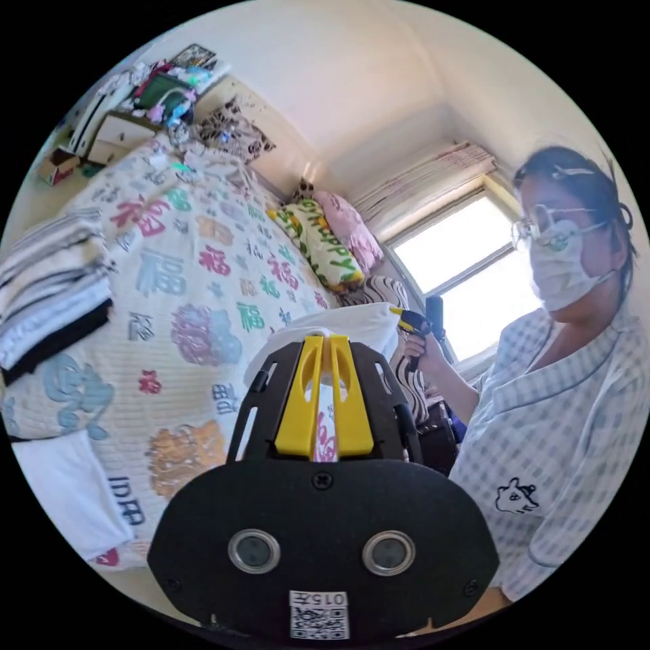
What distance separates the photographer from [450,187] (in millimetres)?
1415

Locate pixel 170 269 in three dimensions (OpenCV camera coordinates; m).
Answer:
(-0.450, -0.177, 0.412)

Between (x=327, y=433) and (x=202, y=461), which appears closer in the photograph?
(x=202, y=461)

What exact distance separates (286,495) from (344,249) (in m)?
1.59

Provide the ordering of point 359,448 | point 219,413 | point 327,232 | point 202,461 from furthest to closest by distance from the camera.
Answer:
point 327,232 > point 219,413 > point 202,461 > point 359,448

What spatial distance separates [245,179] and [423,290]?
6.257 feet

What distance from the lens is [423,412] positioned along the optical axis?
1.04 metres

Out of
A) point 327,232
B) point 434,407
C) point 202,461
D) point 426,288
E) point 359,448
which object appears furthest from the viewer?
point 426,288

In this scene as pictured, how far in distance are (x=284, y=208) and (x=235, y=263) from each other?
3.640 feet

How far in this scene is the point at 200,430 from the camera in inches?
12.61

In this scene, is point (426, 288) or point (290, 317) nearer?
point (290, 317)

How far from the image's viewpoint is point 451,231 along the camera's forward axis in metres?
1.69

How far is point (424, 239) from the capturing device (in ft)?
6.07

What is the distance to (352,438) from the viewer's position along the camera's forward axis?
6.4 cm

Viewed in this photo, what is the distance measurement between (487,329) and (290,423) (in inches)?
82.17

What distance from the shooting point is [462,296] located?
1614mm

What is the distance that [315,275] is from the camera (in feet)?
4.57

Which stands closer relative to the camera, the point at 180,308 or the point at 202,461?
the point at 202,461

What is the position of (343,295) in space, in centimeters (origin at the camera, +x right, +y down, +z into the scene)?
(12.3, -31.5, 160.8)

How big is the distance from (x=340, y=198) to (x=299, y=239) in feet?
2.36

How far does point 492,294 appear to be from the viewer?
145.2 centimetres

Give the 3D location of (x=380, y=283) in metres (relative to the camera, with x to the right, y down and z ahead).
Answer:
(0.388, -0.373, 1.394)

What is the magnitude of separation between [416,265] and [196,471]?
227.5 centimetres
